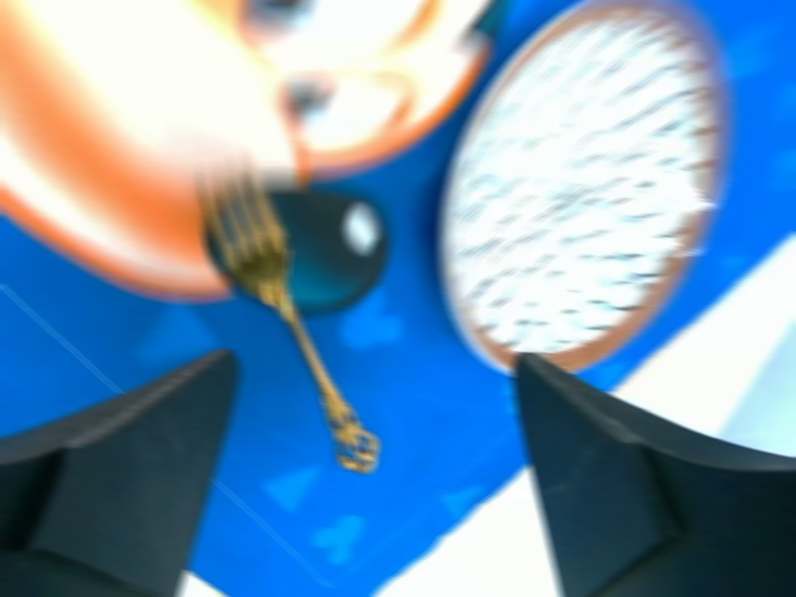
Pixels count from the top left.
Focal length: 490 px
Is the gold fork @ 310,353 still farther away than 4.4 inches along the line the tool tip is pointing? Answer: no
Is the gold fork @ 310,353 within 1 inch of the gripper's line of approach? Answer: no
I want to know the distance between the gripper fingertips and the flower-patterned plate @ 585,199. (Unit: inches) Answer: 8.3 inches
